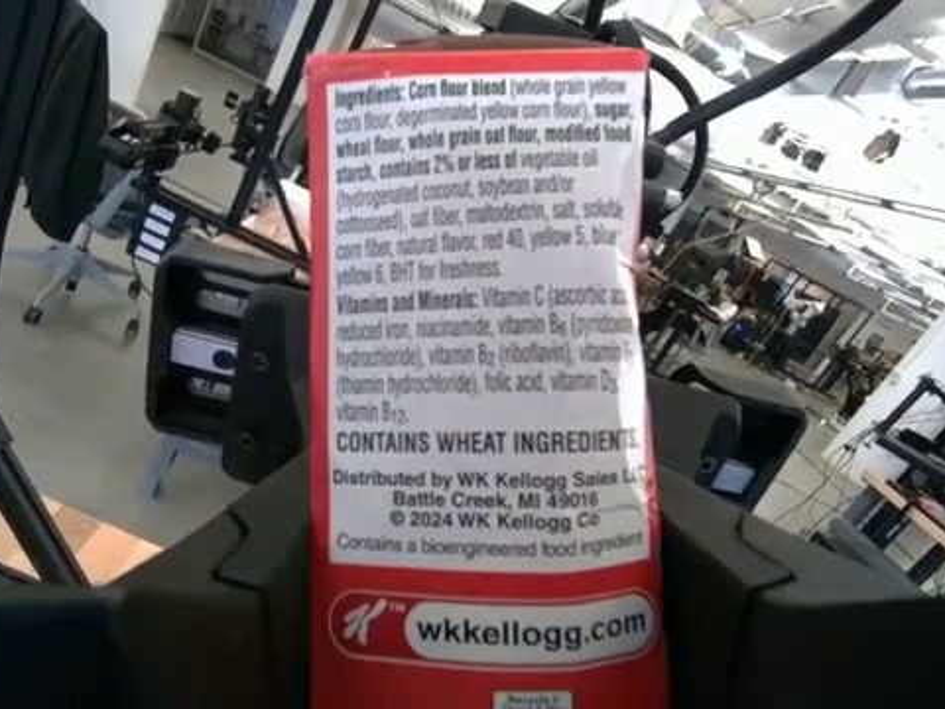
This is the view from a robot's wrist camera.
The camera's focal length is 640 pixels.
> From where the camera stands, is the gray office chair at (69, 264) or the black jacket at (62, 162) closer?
The black jacket
